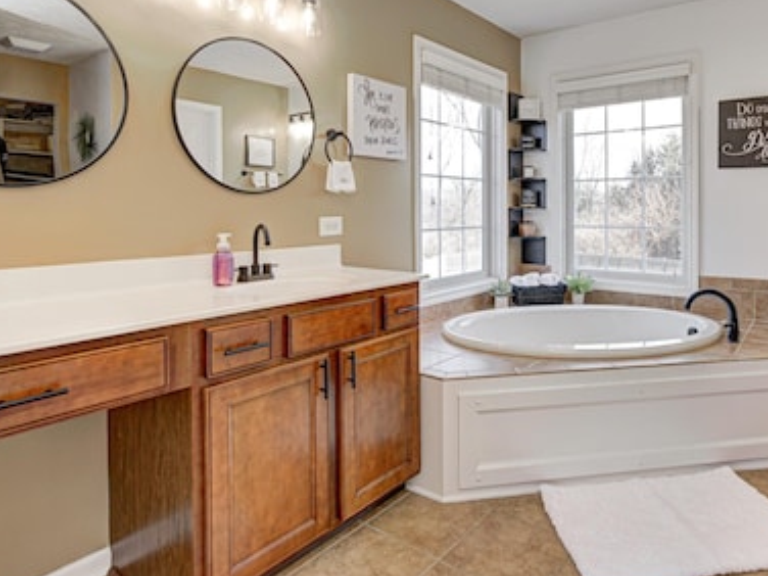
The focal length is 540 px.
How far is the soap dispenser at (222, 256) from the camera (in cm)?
196.7
